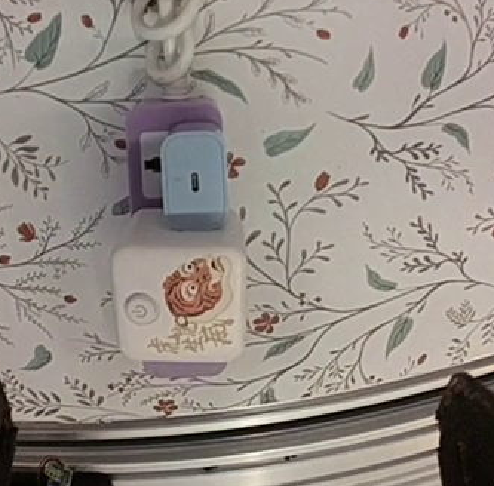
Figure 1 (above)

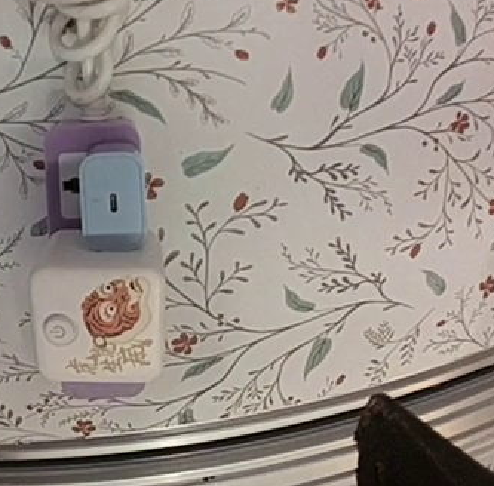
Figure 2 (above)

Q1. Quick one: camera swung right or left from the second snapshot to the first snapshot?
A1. left

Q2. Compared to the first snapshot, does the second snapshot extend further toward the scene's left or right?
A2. right

